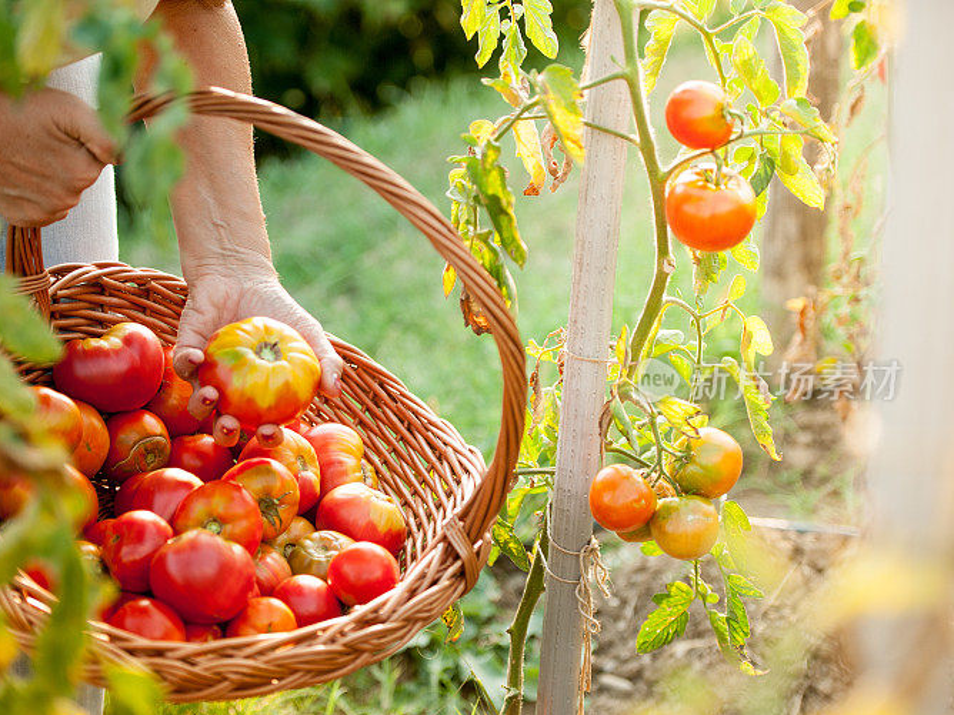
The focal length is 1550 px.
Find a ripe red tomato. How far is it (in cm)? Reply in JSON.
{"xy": [260, 371], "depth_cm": 111.5}
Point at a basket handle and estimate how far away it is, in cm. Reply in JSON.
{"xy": [413, 211], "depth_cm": 100.2}
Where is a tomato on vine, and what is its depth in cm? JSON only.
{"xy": [710, 209], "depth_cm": 102.4}
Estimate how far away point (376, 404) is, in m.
1.290
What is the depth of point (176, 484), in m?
1.116
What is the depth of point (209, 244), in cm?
123.2
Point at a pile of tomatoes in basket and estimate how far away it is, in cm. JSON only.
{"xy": [209, 493], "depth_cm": 108.4}
